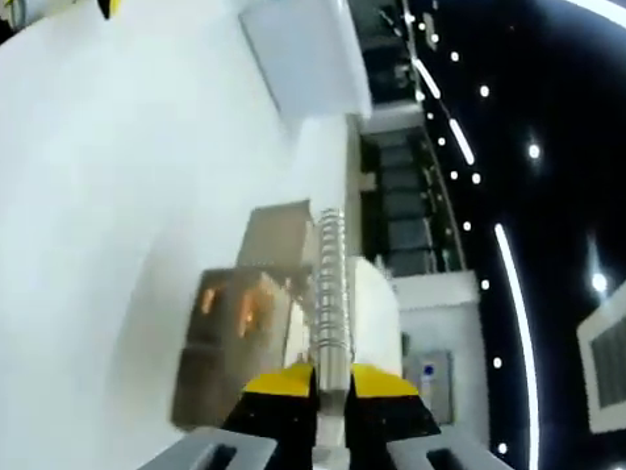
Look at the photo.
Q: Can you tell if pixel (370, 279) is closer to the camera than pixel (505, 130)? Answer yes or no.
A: Yes
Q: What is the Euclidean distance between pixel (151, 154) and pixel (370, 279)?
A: 1.0 ft
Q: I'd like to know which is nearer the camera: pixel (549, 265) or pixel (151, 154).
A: Pixel (151, 154)
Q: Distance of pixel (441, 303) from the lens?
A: 15.2 ft
